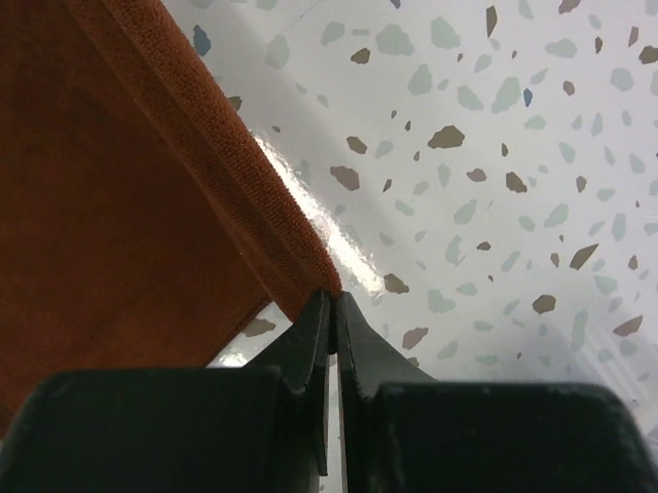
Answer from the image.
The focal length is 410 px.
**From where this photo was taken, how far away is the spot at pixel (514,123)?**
26.7 centimeters

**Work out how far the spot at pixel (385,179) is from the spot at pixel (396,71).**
6.6 centimeters

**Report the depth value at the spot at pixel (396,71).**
24.7 centimeters

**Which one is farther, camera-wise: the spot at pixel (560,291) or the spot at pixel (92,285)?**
The spot at pixel (560,291)

